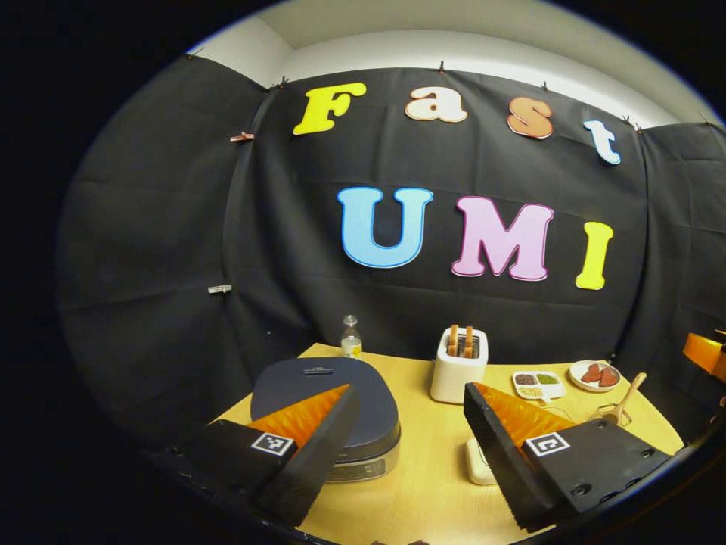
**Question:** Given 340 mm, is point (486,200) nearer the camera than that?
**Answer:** No.

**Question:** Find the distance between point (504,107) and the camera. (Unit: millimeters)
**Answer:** 578 mm.

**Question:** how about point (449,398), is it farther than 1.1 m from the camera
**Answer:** No.

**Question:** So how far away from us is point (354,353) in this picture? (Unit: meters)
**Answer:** 0.695 m.

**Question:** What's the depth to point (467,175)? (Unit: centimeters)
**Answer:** 67.5 cm.

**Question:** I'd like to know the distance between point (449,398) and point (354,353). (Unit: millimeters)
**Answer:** 317 mm.

